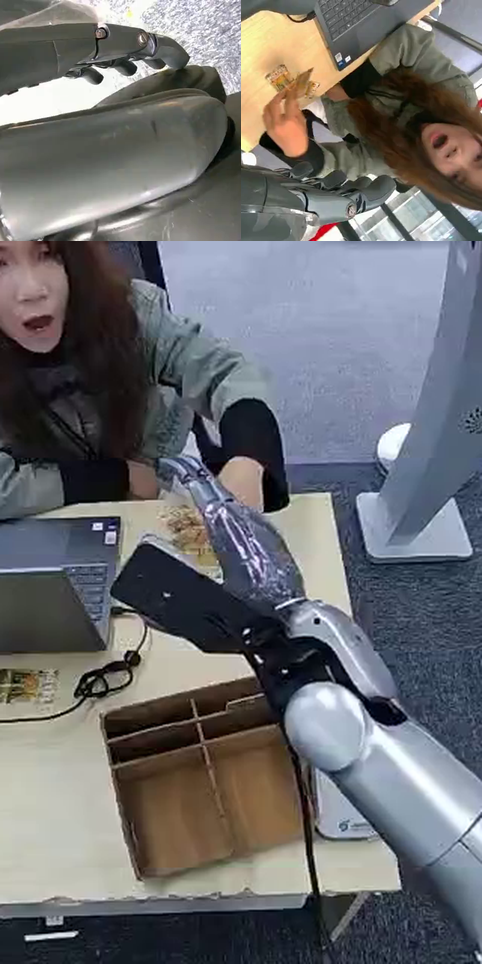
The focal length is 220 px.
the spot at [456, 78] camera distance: 65.1cm.
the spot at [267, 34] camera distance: 41.1cm.
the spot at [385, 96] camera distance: 68.9cm.
